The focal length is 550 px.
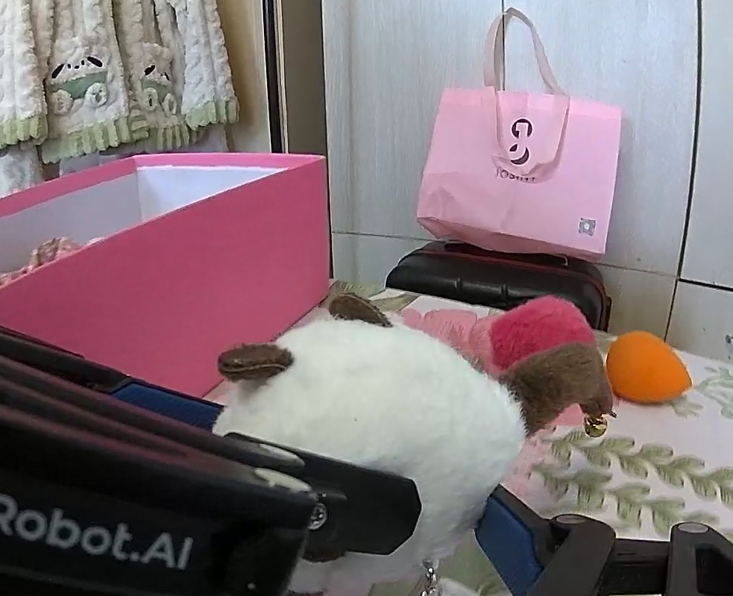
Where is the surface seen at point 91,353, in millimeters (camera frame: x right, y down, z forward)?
(-119, 21, 220)

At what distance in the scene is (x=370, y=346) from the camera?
0.124m

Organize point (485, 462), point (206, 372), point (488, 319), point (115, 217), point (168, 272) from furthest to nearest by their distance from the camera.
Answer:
point (115, 217), point (488, 319), point (206, 372), point (168, 272), point (485, 462)

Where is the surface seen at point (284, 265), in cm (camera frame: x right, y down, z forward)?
(-5.4, -2.2, 36.4)

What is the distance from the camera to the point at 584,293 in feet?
2.683

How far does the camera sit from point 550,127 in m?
0.839

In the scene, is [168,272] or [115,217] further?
[115,217]

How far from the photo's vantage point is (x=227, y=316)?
31.4 cm

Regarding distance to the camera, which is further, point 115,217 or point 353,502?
point 115,217

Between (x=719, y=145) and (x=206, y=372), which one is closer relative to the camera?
(x=206, y=372)

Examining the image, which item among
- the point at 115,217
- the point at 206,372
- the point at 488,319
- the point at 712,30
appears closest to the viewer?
the point at 206,372

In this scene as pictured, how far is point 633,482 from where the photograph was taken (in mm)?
232

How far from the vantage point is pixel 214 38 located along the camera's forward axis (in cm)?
109.0

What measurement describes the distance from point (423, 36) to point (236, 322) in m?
0.821

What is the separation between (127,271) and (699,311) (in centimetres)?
101.0

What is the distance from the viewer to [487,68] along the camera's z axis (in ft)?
3.029

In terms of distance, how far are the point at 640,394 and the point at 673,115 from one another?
756mm

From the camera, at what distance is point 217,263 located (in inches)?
11.71

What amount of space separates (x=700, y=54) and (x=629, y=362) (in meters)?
0.787

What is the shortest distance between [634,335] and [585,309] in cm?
53.0

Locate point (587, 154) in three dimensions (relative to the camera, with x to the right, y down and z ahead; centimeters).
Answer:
(34.5, -23.4, 81.0)

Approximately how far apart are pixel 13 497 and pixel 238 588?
0.100ft

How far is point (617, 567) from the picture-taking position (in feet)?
0.265
